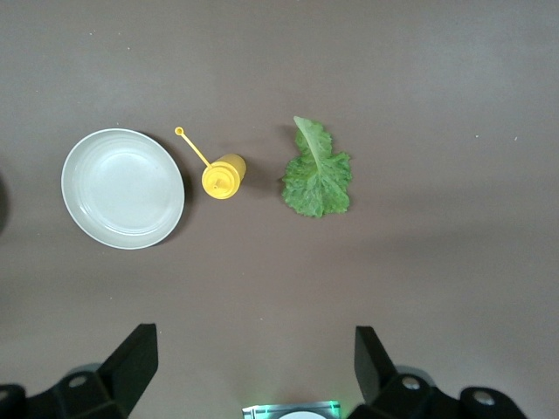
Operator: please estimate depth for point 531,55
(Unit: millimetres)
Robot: About 516 millimetres from the camera.
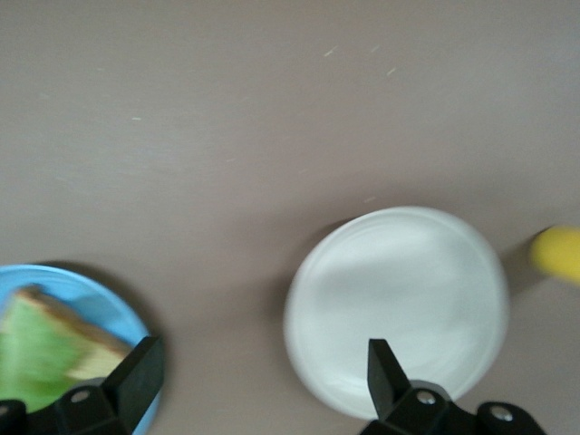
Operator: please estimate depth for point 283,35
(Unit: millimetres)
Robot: About 299 millimetres from the camera.
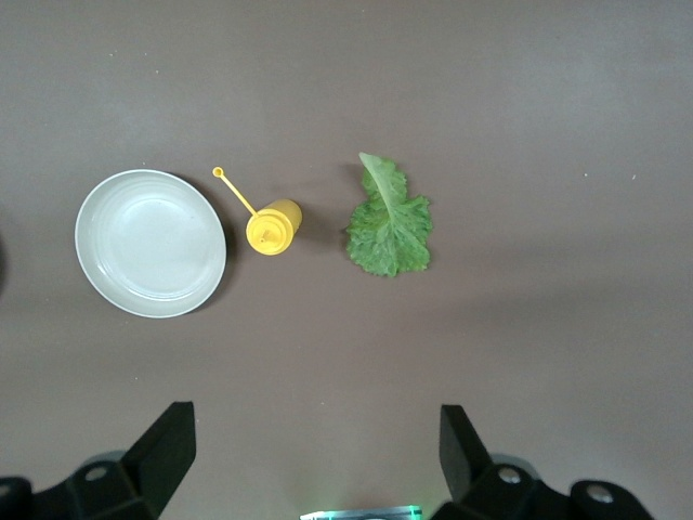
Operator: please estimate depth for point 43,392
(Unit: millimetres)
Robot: About 624 millimetres from the camera.
